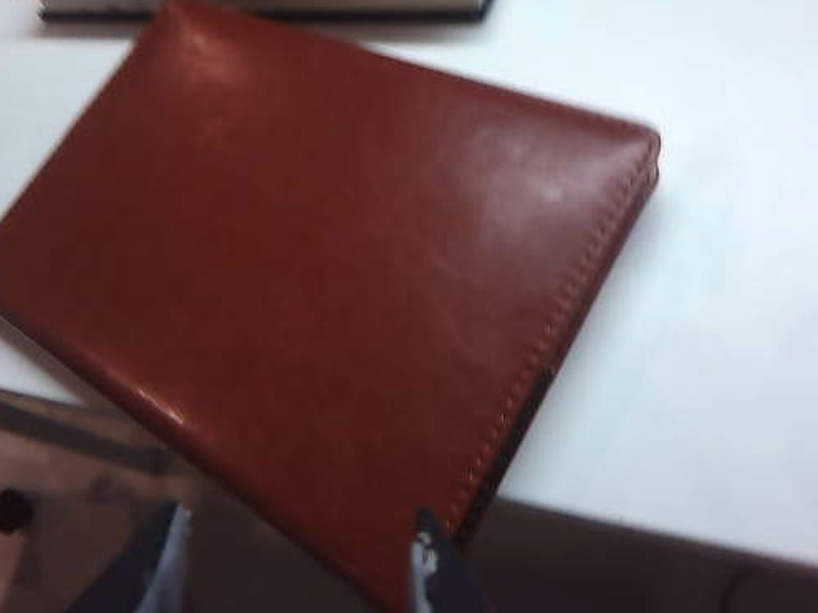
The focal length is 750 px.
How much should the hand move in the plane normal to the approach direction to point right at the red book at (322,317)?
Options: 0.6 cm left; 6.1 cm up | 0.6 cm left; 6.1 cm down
0.6 cm left; 6.1 cm down
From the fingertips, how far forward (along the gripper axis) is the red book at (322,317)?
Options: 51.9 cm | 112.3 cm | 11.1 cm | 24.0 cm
11.1 cm
